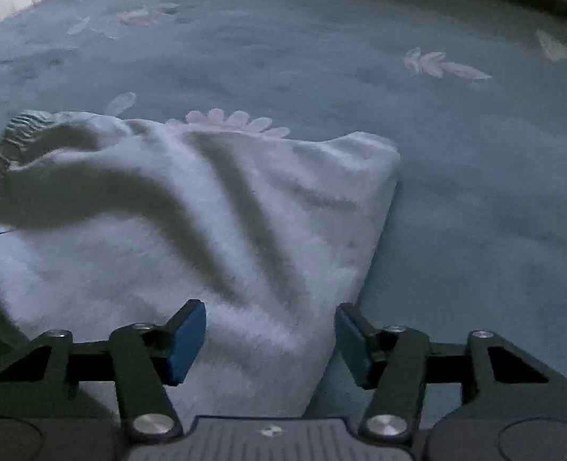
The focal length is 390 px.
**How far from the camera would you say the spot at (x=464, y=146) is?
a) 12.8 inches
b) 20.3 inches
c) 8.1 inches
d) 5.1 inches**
a) 12.8 inches

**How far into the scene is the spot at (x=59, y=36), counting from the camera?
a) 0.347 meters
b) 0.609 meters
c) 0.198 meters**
b) 0.609 meters

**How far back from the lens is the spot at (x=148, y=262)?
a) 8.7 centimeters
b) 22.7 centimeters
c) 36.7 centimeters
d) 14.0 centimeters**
b) 22.7 centimeters

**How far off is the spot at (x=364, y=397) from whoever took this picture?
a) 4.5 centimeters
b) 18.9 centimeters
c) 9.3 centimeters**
b) 18.9 centimeters

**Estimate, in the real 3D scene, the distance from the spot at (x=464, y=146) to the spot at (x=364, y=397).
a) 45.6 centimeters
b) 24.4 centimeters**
b) 24.4 centimeters

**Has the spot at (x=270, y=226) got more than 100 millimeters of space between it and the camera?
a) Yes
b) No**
a) Yes

